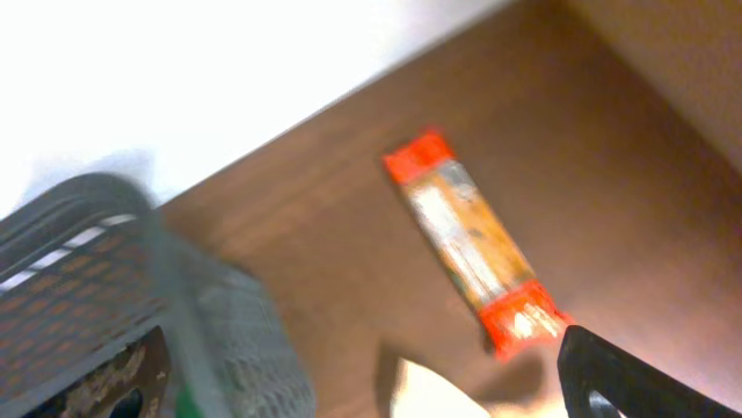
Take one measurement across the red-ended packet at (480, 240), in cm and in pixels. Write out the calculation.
Physical size ≈ 8.4 cm
Edges: (444, 262), (503, 227)
Apparent size = √((503 - 444)² + (262 - 227)²) = 69 px
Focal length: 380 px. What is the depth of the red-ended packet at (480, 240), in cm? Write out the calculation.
Depth = focal length × physical size / apparent size = 380 × 8.4 / 69 = 46.3 cm
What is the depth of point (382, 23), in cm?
51.2
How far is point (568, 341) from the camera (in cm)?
8.7
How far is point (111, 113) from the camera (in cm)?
42.9
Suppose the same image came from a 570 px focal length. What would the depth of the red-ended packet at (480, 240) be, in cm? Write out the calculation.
Depth = focal length × physical size / apparent size = 570 × 8.4 / 69 = 69.4 cm
